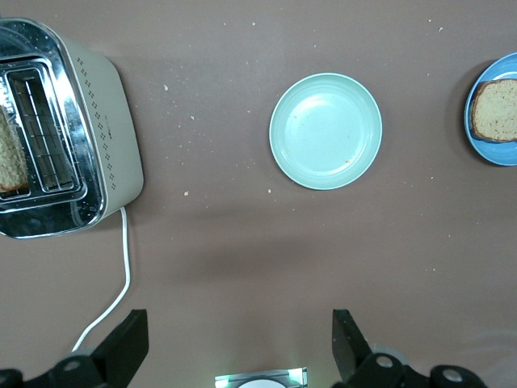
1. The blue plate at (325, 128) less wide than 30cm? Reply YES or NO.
YES
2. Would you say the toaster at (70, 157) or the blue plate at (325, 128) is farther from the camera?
blue plate
